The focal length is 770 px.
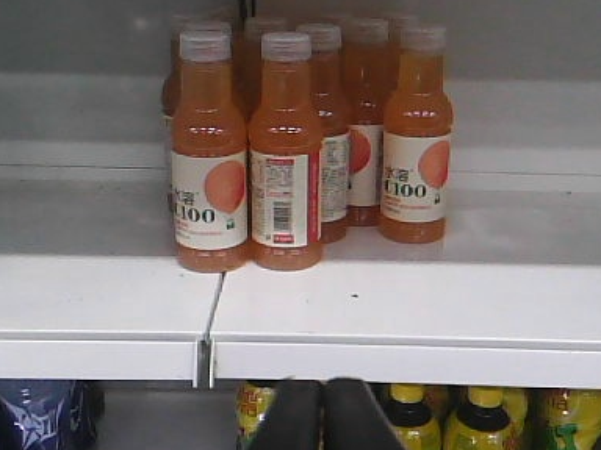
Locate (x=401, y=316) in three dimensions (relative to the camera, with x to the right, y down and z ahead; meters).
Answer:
(0.079, 0.072, 0.604)

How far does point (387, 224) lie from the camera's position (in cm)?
74.5

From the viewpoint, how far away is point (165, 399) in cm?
100.1

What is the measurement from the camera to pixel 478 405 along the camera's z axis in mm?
681

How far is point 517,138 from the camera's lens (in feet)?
2.837

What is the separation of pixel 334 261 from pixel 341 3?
0.982ft

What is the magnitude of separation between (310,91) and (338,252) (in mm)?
158

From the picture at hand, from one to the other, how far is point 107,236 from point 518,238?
1.303 ft

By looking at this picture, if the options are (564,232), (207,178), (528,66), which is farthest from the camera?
(528,66)

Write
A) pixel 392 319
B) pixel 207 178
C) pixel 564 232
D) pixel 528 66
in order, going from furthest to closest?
pixel 528 66 > pixel 564 232 > pixel 207 178 > pixel 392 319

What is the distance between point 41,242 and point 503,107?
0.503 metres

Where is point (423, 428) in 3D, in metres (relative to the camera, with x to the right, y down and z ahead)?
(0.110, 0.183, 0.686)

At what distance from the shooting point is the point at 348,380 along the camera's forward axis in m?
0.114

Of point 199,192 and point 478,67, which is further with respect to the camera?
point 478,67

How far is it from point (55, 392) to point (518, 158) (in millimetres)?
557

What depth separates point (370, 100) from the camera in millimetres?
732

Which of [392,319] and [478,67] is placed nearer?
[392,319]

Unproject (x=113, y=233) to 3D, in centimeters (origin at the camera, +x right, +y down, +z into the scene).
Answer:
(-18.0, 0.9, 74.9)

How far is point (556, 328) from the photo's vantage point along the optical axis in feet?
1.926

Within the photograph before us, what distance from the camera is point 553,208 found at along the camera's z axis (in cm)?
82.4

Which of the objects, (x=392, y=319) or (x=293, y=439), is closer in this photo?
(x=293, y=439)

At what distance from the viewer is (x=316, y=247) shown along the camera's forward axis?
686 millimetres

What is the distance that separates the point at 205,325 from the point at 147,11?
0.397 metres
